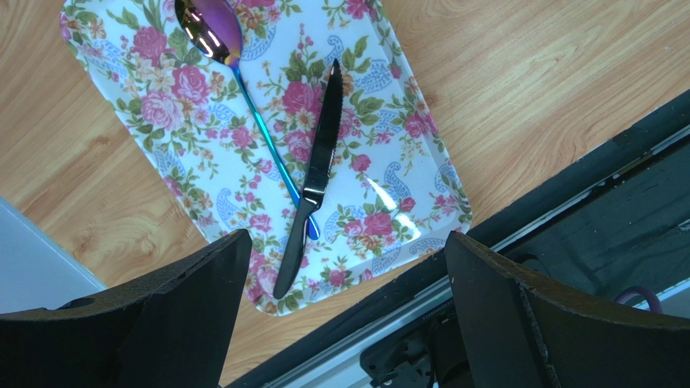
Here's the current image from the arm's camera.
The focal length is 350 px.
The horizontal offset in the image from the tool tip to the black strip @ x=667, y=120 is 25 centimeters right.
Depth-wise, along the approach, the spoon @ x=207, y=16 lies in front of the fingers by 16 centimeters.
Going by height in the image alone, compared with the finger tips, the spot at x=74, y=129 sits higher.
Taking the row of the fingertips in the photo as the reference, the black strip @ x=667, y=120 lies above it.
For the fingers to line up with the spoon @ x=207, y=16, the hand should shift 10 centimeters left.
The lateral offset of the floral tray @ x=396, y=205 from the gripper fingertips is 4 centimeters right.
